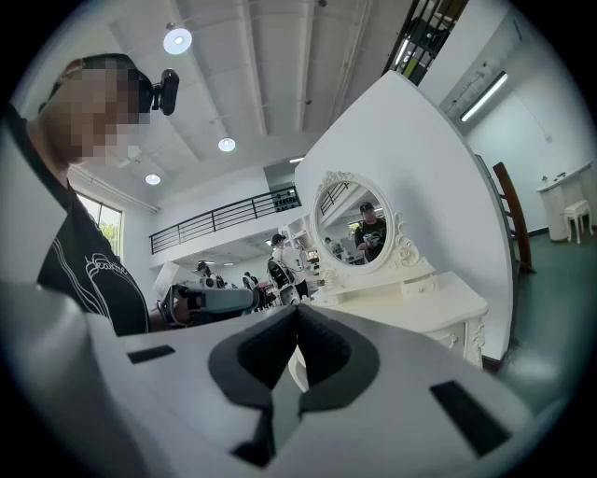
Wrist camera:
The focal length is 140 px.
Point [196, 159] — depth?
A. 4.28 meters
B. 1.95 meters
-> A
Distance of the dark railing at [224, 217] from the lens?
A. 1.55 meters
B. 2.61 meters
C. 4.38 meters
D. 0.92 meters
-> C
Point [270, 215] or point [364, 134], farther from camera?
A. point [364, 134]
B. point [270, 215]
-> B
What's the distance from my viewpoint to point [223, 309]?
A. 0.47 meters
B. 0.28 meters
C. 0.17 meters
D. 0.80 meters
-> C
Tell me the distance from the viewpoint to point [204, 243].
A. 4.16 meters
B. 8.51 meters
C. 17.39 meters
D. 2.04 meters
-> A
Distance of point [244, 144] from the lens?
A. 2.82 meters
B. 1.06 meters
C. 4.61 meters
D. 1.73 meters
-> C
